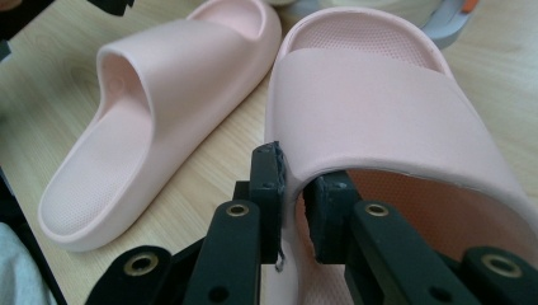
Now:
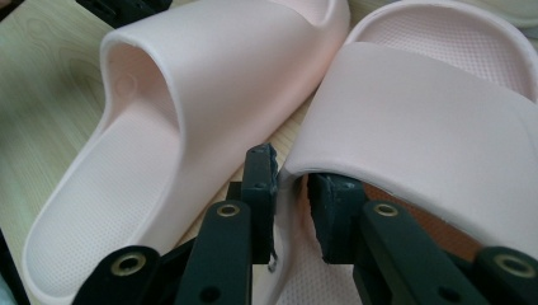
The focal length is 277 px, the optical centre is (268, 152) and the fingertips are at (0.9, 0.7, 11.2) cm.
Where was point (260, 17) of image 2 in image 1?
[209, 34]
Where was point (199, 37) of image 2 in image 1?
[164, 50]
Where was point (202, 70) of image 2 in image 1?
[165, 71]
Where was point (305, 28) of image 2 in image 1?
[243, 41]
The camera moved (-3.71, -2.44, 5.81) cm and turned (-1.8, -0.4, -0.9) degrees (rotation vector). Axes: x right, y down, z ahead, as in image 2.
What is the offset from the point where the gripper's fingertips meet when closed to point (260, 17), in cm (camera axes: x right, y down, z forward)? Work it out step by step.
Match in image 1: (209, 34)
Lens distortion: small
Without the rotation = (209, 34) rotated by (1.8, 0.4, 0.9) degrees = (212, 23)
Disparity in x = 212 - 260 = -48 px
Pixels from centre = 212 - 268 = -56 px
Depth = (focal length * move right - pixels from centre * move ahead) / disparity = (277 * (-3.71) - (-56) * 5.81) / (-48) = (-1027.67 - (-325.36)) / (-48) = -702.31 / (-48) = 14.6 cm
Right of the camera = (x - centre x) * depth / focal length = (260 - 268) * 14.6 / 277 = -0.4 cm
Down from the camera = (y - centre y) * depth / focal length = (17 - 152) * 14.6 / 277 = -7.1 cm
From the fingertips = (right, down, depth) - fingertips = (-0.4, -7.1, 14.6) - (0.9, 0.7, 11.2) = (-1.3, -7.8, 3.4) cm
If I closed now, would that point be between the fingertips? no
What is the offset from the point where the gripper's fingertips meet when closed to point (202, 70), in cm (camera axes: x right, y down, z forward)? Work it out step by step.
Match in image 1: (165, 71)
Lens distortion: small
Without the rotation = (165, 71) rotated by (1.8, 0.4, 0.9) degrees = (168, 60)
Disparity in x = 168 - 202 = -34 px
Pixels from centre = 168 - 268 = -100 px
Depth = (focal length * move right - pixels from centre * move ahead) / disparity = (277 * (-3.71) - (-100) * 5.81) / (-34) = (-1027.67 - (-581)) / (-34) = -446.67 / (-34) = 13.1 cm
Right of the camera = (x - centre x) * depth / focal length = (202 - 268) * 13.1 / 277 = -3.1 cm
Down from the camera = (y - centre y) * depth / focal length = (70 - 152) * 13.1 / 277 = -3.9 cm
From the fingertips = (right, down, depth) - fingertips = (-3.1, -3.9, 13.1) - (0.9, 0.7, 11.2) = (-4.0, -4.6, 1.9) cm
If I closed now, would that point be between the fingertips? no
